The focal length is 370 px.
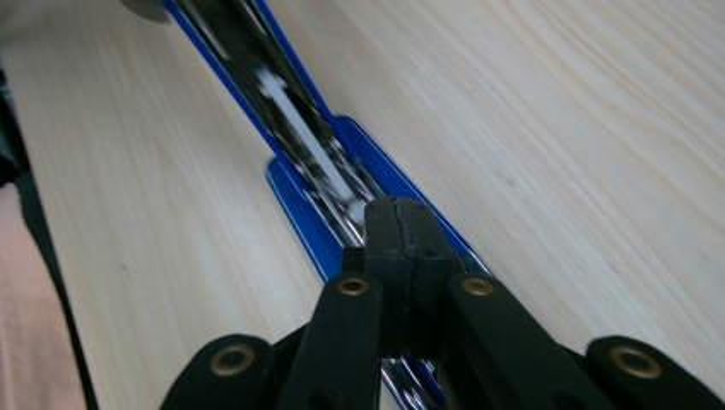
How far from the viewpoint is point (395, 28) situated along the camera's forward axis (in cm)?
19.3

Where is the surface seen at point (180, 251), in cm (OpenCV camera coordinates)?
(-8.4, 2.2, 17.2)

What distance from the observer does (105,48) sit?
0.713 ft

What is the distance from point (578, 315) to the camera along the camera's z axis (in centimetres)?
14.1

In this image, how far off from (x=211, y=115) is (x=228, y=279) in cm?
8.6

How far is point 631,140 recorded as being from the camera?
0.158 m

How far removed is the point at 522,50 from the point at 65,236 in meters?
0.242

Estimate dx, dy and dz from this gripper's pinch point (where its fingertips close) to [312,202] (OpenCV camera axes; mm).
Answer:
(-29, -7, 40)

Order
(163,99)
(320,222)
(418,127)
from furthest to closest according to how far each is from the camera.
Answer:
1. (163,99)
2. (418,127)
3. (320,222)

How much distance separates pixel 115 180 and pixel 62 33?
115mm

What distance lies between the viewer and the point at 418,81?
18.2cm

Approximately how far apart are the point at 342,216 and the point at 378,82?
8.2cm

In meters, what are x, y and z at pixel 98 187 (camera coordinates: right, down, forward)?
(-0.135, -0.009, 0.189)

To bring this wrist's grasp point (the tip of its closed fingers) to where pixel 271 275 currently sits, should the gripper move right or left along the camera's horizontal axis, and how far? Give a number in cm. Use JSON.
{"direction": "left", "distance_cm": 4.9}

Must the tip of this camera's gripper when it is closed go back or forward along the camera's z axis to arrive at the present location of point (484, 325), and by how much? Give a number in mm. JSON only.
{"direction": "back", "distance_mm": 55}

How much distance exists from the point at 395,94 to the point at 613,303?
127mm

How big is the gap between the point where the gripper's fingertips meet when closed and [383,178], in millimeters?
50

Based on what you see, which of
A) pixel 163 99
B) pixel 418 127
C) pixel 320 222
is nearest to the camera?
pixel 320 222

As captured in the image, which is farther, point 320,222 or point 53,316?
point 53,316

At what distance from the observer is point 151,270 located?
171mm

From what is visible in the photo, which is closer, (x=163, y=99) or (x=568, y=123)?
(x=568, y=123)

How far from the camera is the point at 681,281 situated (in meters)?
0.139

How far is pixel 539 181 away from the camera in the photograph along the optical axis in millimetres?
158

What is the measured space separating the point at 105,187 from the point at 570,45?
0.789 ft

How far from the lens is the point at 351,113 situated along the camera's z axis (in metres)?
0.181

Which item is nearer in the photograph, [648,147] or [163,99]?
[648,147]

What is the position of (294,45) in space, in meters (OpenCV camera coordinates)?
(-0.036, -0.085, 0.198)
